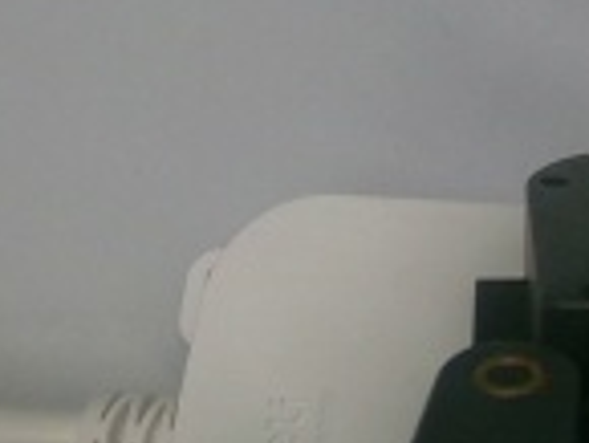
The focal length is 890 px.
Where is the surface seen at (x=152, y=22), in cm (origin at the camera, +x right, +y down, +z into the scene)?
(-2.6, -3.8, 17.9)

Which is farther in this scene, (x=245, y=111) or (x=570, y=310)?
(x=245, y=111)

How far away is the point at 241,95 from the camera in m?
0.17

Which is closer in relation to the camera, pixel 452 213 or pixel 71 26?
pixel 452 213

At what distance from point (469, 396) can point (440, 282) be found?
2.08 inches

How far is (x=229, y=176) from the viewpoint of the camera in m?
0.17

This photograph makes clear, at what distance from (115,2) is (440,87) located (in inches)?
2.62

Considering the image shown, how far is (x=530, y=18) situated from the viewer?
6.32 inches

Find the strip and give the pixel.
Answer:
(339, 298)

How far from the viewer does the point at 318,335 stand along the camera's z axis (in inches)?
4.83

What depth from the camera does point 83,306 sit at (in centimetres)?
16.4

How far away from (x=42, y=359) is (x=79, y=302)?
11 mm

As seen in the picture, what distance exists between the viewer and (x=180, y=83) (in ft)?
0.57

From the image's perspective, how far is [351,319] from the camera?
4.82 inches

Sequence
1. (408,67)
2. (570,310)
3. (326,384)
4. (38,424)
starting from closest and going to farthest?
(570,310) < (326,384) < (38,424) < (408,67)

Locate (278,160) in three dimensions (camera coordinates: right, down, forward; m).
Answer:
(-0.002, -0.011, 0.164)

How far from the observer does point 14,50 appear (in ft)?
0.60

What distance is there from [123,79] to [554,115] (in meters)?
0.08
